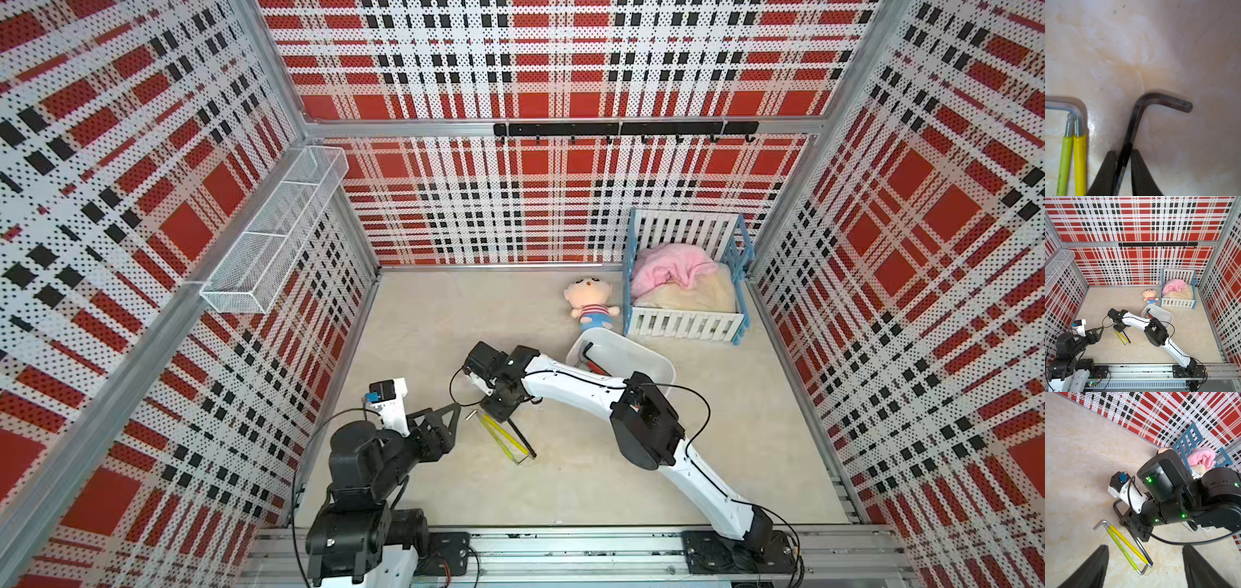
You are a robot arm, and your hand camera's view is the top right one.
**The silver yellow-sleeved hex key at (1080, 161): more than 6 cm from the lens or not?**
yes

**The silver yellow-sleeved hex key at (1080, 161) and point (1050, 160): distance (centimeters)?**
3.2 cm

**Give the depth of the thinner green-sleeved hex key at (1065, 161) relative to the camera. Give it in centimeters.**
8.2 cm

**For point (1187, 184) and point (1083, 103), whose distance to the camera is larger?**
point (1187, 184)

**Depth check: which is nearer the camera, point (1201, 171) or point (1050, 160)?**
point (1050, 160)

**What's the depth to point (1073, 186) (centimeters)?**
9.2 cm

